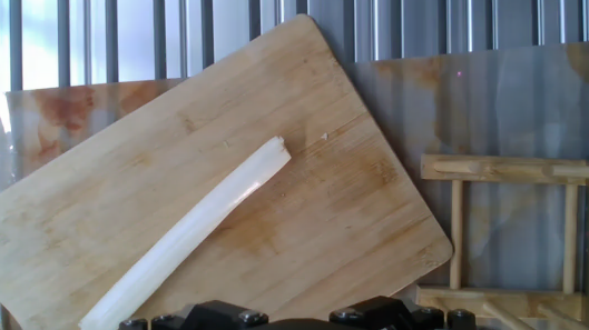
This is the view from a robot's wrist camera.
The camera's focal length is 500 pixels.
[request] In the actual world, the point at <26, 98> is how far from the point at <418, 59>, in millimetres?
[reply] 330 millimetres
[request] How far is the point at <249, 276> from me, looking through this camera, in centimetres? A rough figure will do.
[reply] 41 centimetres
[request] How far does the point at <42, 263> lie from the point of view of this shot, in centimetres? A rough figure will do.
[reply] 41 centimetres
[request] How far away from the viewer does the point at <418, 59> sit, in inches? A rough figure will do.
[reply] 17 inches
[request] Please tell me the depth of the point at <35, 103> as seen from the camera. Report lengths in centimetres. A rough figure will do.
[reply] 43 centimetres
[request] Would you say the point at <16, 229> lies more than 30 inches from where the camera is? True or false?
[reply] false
